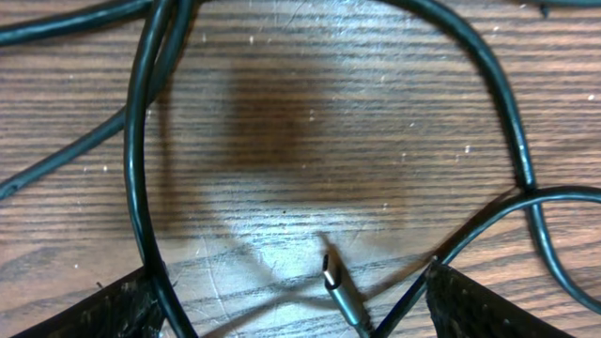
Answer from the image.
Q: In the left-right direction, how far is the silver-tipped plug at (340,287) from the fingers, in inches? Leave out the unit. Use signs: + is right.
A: 0.6
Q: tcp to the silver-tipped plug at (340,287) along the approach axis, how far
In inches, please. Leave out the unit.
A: 0.5
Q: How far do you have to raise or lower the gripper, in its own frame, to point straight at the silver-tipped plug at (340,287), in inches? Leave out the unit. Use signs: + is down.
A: 0.7
